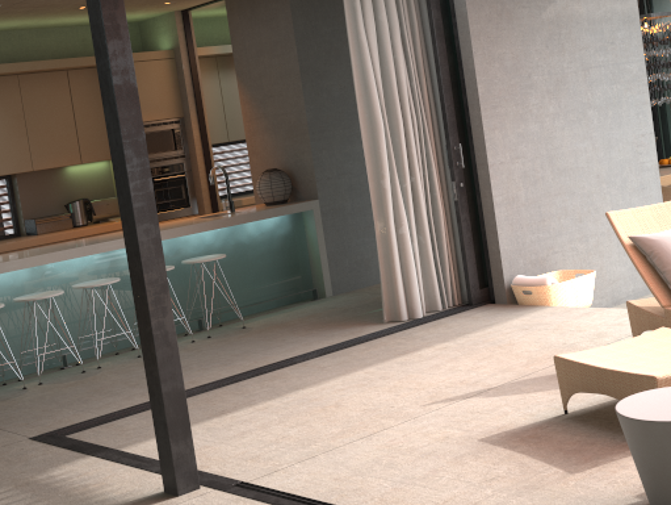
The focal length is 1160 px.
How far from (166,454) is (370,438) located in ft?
3.58

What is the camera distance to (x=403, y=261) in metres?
8.88

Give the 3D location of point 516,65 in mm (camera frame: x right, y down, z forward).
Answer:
(1444, -1491, 9166)

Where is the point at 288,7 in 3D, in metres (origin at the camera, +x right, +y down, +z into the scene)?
(-0.43, -2.23, 10.47)

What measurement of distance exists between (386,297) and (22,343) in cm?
282

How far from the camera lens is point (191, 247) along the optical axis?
9.97 meters

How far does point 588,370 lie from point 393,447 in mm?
1011

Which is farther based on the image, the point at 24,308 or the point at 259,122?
the point at 259,122

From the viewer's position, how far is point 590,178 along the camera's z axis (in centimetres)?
973

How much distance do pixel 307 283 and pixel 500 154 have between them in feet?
8.35

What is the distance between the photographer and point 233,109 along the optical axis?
41.9 ft

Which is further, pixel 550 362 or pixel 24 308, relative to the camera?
pixel 24 308

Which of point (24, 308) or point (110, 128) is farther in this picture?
point (24, 308)

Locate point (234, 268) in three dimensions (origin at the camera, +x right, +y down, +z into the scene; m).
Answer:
(-0.89, 0.14, 10.25)

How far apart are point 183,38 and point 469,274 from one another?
4566mm

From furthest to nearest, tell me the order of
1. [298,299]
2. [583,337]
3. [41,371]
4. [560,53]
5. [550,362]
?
[298,299]
[560,53]
[41,371]
[583,337]
[550,362]

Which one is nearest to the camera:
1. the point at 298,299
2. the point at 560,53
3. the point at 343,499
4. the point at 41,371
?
the point at 343,499

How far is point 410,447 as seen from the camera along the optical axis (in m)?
5.63

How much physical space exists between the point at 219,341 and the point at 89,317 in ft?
3.38

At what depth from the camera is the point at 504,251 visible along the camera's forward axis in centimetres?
905

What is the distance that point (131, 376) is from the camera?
8322 millimetres

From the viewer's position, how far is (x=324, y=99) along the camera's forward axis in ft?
35.1

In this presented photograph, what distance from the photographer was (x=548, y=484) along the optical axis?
189 inches
